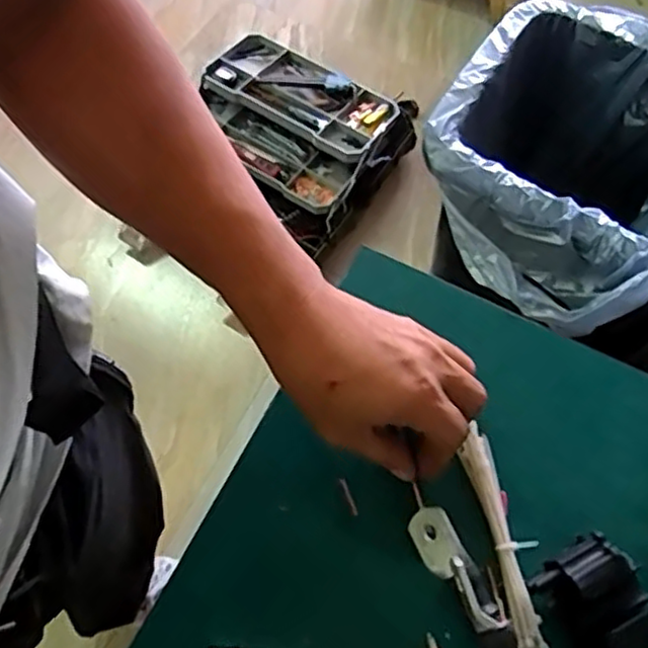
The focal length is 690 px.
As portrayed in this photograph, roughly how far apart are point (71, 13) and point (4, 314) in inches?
5.51

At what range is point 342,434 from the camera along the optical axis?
371 mm

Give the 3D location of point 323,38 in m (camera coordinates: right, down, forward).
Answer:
(-0.001, -0.723, 1.676)

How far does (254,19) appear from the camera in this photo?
171.5 cm

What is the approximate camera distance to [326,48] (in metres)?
1.668

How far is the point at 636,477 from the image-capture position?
1.352 ft

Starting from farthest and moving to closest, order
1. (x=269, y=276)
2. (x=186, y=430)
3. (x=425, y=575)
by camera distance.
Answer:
(x=186, y=430)
(x=425, y=575)
(x=269, y=276)

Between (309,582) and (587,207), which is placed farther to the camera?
(587,207)

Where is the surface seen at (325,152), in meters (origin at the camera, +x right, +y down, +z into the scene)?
(0.004, -0.336, 1.313)

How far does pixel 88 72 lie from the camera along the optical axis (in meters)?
0.318

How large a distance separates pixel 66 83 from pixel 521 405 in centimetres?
31.2

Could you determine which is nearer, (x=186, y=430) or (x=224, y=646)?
(x=224, y=646)

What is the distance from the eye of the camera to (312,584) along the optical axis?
39.3cm

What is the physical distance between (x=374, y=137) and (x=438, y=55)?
44.4cm

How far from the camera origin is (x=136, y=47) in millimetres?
325

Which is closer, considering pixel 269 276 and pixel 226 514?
pixel 269 276

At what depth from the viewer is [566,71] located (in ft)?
3.395

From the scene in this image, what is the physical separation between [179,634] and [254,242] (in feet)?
0.663

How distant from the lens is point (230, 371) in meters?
1.336

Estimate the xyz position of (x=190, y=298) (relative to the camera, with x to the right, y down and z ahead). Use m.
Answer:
(-0.254, -0.055, 1.356)

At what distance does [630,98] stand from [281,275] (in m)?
0.903

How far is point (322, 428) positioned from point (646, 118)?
91.3cm

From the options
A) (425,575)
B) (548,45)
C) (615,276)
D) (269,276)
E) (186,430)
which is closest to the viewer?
(269,276)
